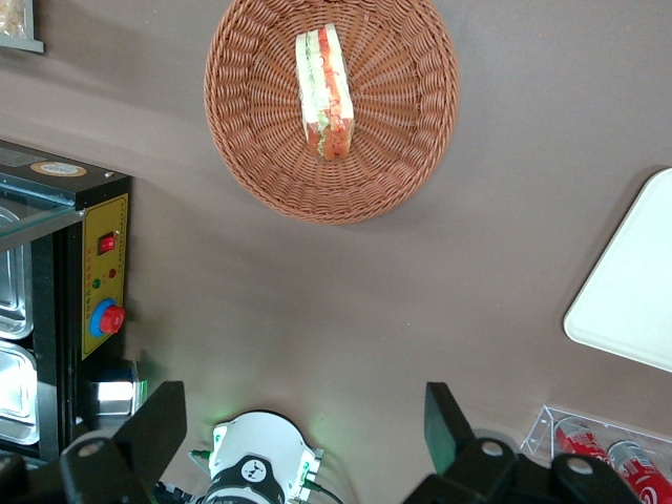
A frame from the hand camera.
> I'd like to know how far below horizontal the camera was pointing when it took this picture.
Around 68°.
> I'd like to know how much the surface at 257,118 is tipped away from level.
Around 7°.
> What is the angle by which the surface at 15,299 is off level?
Around 12°.
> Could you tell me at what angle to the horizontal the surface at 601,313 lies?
Around 1°.
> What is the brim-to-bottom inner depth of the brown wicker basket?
Around 1.8 in.
